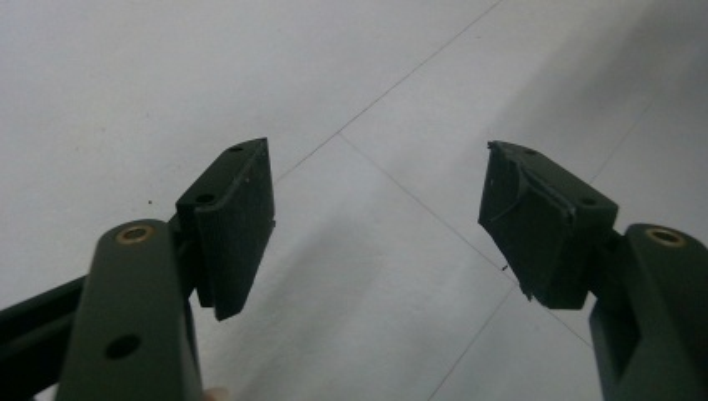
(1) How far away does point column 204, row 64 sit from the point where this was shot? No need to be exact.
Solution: 17 cm
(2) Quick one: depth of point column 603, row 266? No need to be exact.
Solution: 7 cm
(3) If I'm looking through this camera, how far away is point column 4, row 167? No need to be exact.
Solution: 14 cm
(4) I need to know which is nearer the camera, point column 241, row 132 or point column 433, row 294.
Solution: Point column 433, row 294
